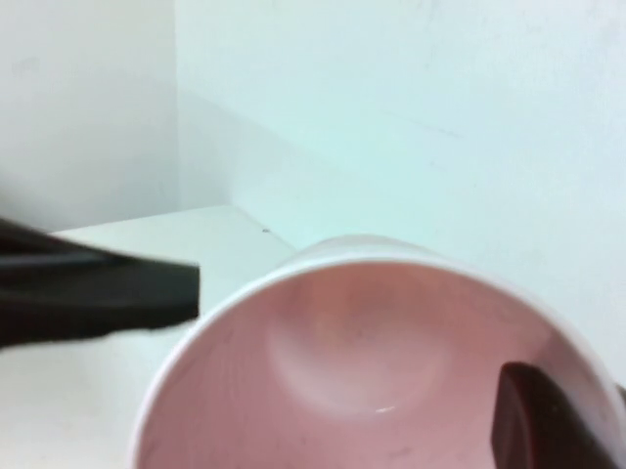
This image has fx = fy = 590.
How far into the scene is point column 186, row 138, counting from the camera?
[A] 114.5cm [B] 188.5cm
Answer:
A
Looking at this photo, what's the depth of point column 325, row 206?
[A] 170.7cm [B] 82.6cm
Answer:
B
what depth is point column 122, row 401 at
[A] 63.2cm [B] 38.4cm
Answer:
A
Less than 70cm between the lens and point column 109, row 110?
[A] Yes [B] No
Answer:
B
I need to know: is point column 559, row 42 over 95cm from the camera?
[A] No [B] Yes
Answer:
A
